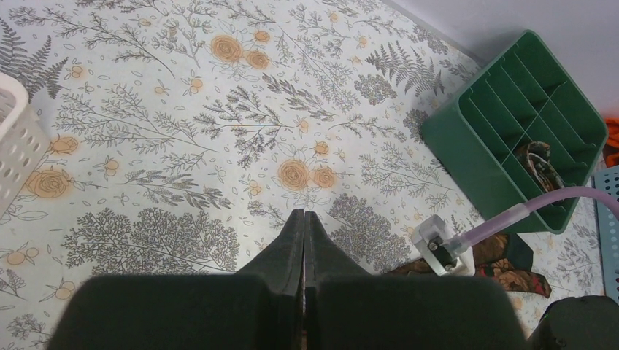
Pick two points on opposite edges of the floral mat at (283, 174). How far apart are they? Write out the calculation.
True span ≈ 50.2 cm
Edge pixels: (31, 174), (447, 174)
Apparent span = 447 - 31 = 416 px
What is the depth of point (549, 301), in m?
0.491
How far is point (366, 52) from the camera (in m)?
0.489
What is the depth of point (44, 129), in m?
0.294
